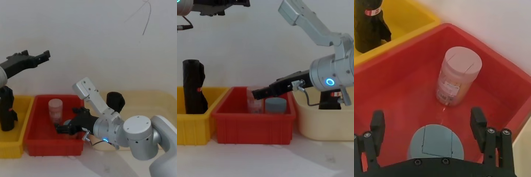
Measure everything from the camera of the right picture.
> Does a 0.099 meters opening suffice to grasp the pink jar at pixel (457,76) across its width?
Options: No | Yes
Yes
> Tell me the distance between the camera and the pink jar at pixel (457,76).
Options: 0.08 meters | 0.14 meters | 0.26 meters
0.26 meters
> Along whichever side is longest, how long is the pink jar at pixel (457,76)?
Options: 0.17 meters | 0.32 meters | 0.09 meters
0.09 meters
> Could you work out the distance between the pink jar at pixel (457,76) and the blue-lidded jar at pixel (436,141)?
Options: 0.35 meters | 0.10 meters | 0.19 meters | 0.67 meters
0.10 meters
